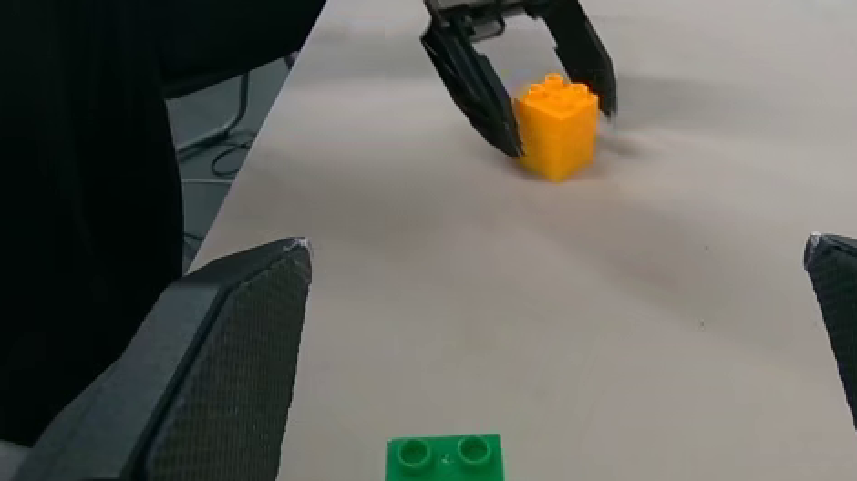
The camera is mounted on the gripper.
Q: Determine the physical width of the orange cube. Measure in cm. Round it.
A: 4 cm
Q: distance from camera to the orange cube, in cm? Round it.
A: 32 cm
